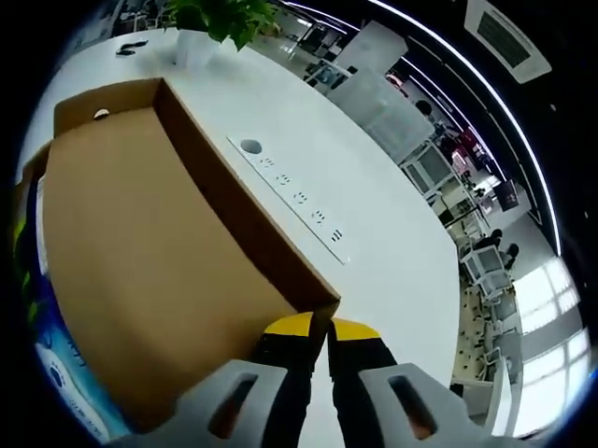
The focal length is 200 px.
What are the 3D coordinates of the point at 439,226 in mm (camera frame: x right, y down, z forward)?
(517, -6, 703)

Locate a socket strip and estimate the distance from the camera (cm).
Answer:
(300,201), 30.9 cm

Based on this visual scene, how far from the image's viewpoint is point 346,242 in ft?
1.05

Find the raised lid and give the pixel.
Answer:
[140, 262]

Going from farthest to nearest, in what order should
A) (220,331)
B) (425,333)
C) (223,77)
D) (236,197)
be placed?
(223,77) > (425,333) > (236,197) > (220,331)

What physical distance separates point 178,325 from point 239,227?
0.274 feet

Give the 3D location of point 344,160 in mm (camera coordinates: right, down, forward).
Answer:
(74, -172, 476)

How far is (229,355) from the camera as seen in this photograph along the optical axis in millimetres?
99

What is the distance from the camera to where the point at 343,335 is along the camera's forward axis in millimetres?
82

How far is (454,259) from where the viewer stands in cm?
65.0

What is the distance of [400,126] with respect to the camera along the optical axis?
0.73 m

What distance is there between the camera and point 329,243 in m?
0.30

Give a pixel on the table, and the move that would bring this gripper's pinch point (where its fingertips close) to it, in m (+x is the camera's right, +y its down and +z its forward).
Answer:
(392, 262), offset (0.144, 0.015, 0.242)

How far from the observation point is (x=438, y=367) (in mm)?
295

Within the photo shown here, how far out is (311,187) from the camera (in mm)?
344

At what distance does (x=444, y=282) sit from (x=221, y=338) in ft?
1.97

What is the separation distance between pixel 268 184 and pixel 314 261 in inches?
5.32

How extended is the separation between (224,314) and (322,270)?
0.17 m

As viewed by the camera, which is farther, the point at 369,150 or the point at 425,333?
the point at 369,150

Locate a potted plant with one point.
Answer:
[219, 19]

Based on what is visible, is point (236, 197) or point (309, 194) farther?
point (309, 194)
